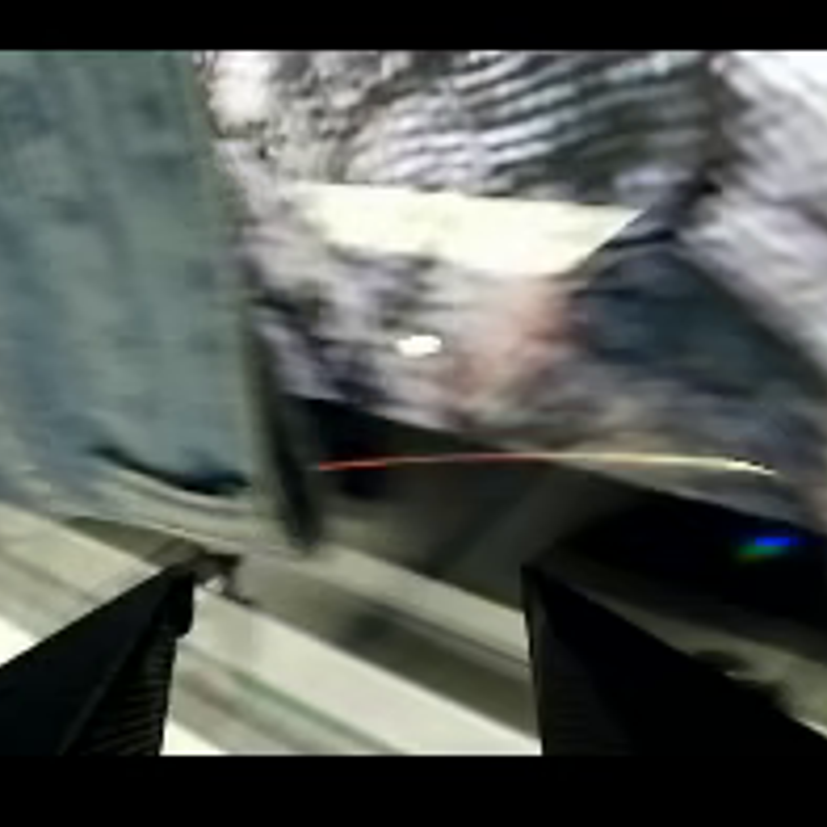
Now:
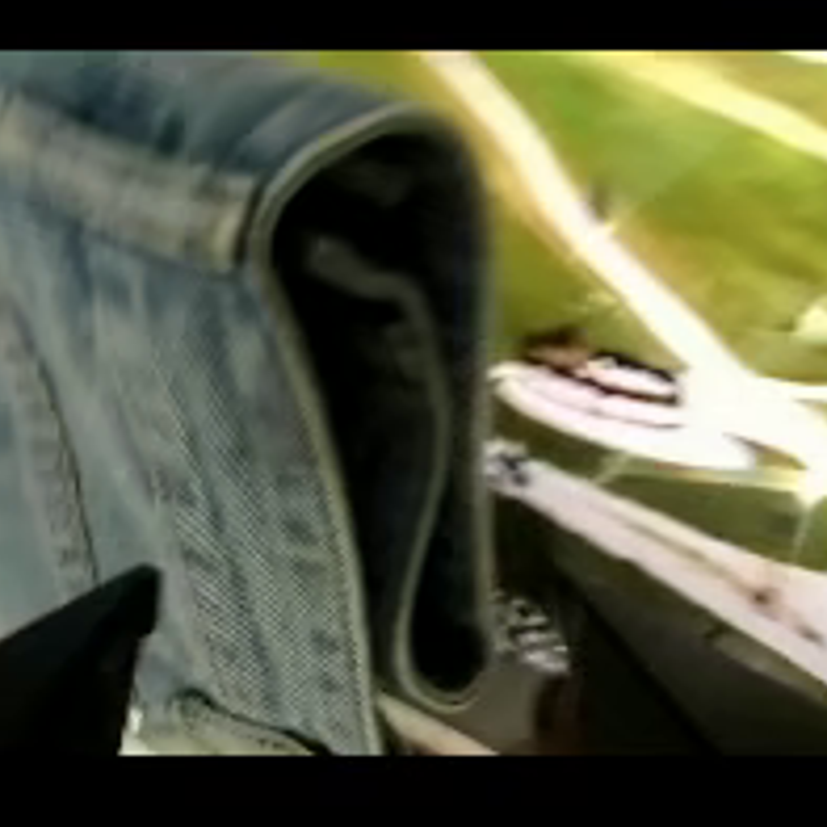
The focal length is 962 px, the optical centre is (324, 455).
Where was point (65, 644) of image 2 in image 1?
on the gripper
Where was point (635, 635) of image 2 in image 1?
on the gripper
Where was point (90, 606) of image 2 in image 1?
on the gripper
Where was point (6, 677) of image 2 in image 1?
on the gripper
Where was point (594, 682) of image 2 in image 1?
on the gripper
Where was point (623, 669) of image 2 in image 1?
on the gripper
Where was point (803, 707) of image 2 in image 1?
on the gripper
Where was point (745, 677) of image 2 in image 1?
on the gripper
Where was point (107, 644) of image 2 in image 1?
on the gripper
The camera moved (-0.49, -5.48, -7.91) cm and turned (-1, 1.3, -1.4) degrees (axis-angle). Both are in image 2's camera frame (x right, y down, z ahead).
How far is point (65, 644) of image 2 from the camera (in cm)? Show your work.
Match in image 1: it moves with the camera, so can't triangulate
Depth ≈ 14.0 cm
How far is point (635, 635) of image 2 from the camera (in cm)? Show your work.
Match in image 1: it moves with the camera, so can't triangulate
Depth ≈ 12.8 cm
